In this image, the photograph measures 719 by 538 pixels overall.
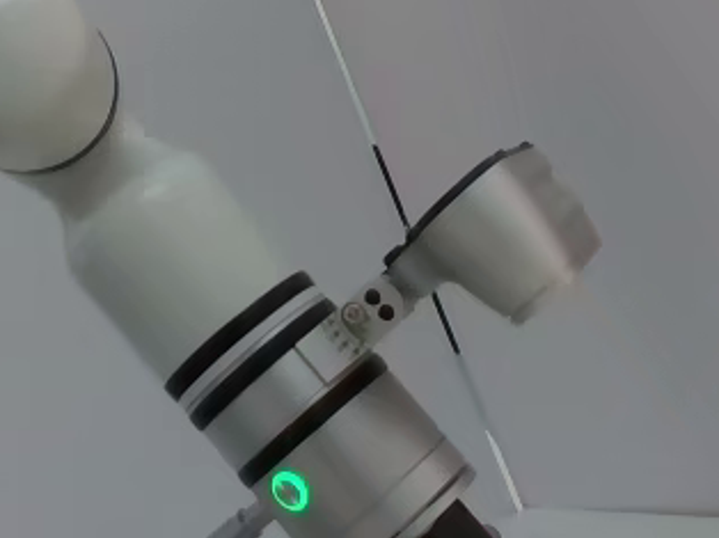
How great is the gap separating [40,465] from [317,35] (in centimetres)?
38.2

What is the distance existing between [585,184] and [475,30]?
0.130 m

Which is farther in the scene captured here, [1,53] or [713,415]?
[713,415]

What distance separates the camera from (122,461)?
0.982m

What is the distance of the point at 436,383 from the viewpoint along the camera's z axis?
1051mm

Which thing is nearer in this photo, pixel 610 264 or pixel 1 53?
pixel 1 53

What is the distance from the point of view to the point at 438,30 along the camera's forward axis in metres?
0.942

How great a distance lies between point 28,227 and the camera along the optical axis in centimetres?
97.6

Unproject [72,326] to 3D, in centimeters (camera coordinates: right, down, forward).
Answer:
(-20.4, 4.1, 98.0)

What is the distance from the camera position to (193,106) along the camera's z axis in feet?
3.356

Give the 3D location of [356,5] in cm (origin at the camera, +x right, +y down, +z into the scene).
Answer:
(-0.3, -19.4, 101.7)

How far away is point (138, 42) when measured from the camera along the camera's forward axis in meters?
1.013

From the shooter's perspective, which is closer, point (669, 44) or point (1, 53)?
point (1, 53)

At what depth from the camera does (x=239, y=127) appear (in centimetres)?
103.2

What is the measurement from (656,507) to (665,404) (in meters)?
0.084

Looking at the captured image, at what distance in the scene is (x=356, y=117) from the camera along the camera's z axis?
106.4cm

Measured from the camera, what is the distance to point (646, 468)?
0.901m

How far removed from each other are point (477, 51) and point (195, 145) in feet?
0.762

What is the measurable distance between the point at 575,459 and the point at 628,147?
25.4 cm

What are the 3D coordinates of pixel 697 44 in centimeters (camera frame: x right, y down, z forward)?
(17.8, -11.9, 74.1)

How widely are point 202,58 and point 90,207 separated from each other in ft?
1.971
